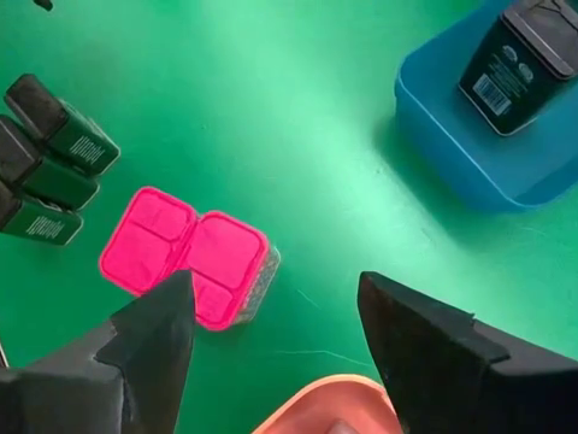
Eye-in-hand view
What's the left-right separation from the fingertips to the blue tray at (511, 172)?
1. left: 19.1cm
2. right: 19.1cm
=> 2
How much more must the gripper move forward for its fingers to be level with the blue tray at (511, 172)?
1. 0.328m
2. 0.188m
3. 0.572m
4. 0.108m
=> 2
